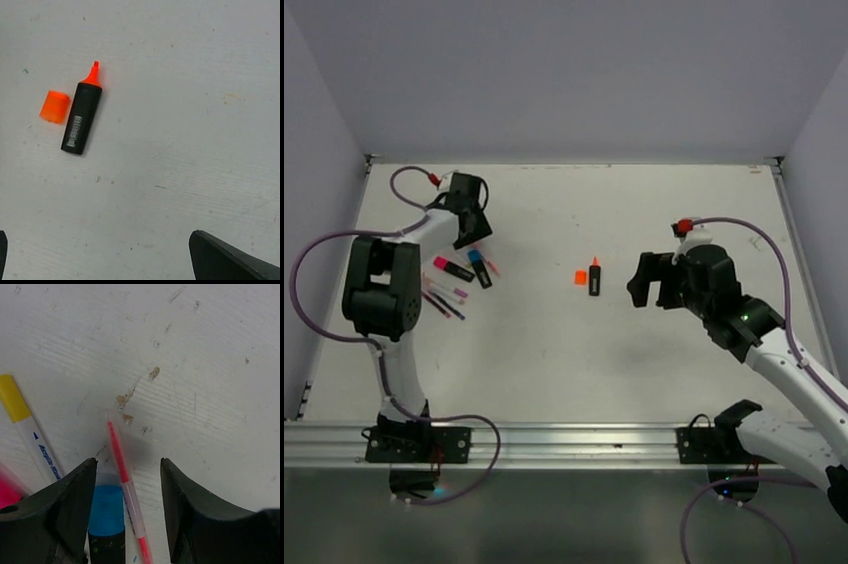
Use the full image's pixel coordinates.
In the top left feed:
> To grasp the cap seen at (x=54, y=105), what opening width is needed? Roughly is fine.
3 cm.
